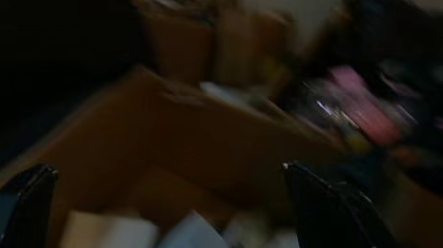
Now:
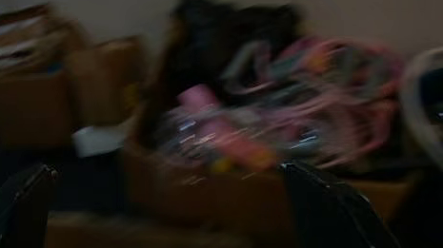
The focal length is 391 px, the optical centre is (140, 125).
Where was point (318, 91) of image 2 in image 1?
out of view
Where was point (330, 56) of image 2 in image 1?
out of view
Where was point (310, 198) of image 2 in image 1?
on the gripper
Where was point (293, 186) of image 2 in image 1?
on the gripper
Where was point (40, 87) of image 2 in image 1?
[186, 32]
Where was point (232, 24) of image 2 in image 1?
[413, 21]
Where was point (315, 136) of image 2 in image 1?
out of view
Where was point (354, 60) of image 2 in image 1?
out of view
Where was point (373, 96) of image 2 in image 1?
out of view
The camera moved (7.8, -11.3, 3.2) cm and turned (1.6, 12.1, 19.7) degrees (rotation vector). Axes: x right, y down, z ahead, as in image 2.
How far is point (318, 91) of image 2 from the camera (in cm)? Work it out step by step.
Match in image 1: out of view, so can't triangulate
Depth ≈ 69.4 cm
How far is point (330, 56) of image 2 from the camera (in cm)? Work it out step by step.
Match in image 1: out of view, so can't triangulate
Depth ≈ 73.0 cm
